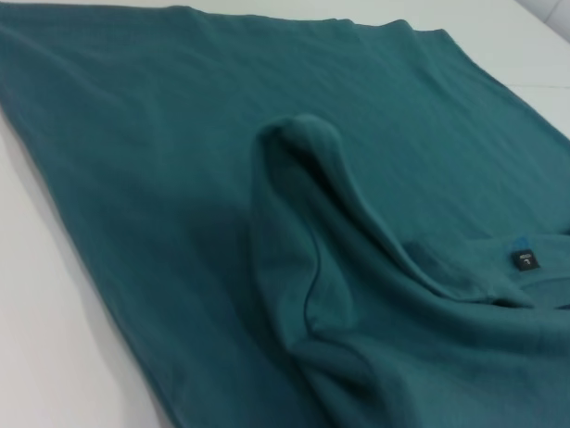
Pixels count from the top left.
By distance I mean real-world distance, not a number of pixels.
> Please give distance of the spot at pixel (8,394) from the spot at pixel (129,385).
42 mm
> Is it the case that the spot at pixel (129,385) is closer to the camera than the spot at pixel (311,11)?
yep
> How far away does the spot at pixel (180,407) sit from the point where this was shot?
223 mm
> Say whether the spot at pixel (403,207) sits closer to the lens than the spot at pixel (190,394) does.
nope
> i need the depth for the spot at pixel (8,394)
202 mm
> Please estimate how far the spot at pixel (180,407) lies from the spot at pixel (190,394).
7 mm
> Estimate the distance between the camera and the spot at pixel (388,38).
591 mm
